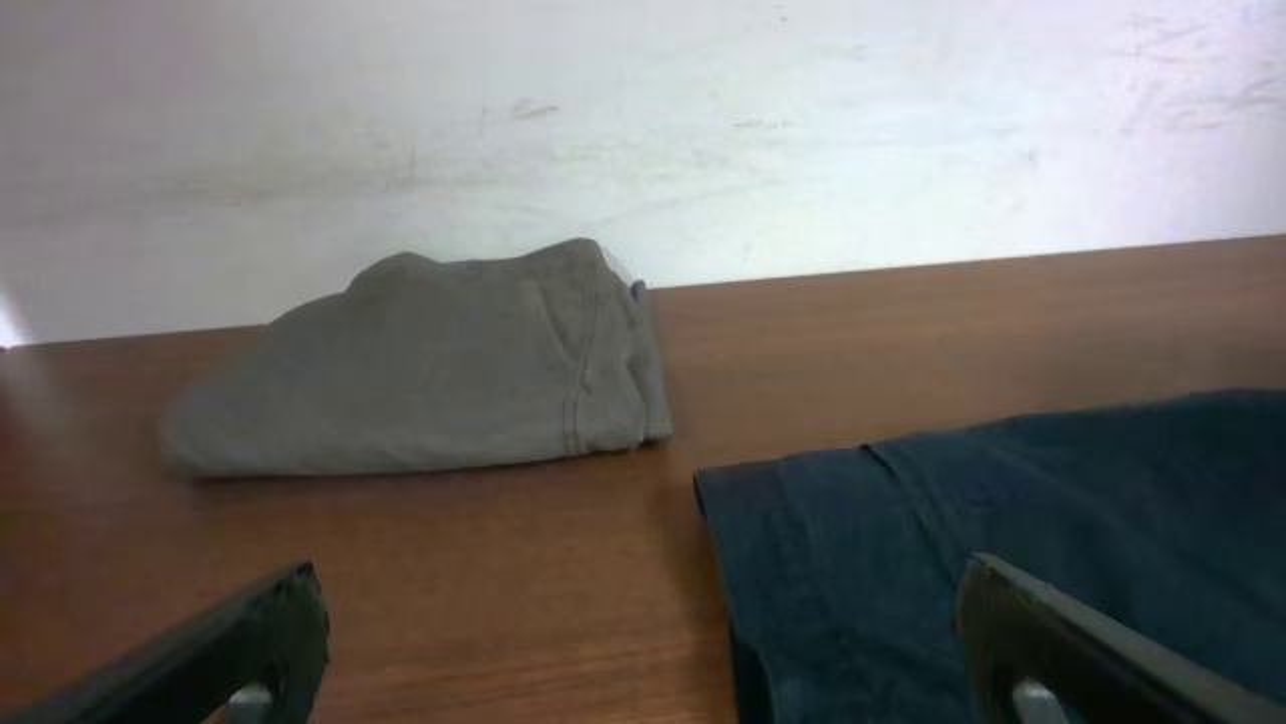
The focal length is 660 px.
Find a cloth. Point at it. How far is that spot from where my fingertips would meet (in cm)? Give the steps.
Where the fingertips would meet: pixel (638, 595), depth ≈ 9.5 cm
Cloth: pixel (471, 363), depth ≈ 46.2 cm
Forward = object depth − fingertip depth = 46.2 − 9.5 = 36.7 cm
Right of the fingertips ≈ -12.2 cm
Down from the fingertips ≈ -3.5 cm
Straight-line distance = √(forward² + right² + down²) = √(36.7² + (-12.2)² + (-3.5)²) = 38.8 cm
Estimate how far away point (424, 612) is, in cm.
31.3
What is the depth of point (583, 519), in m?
0.363
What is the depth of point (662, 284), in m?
0.633
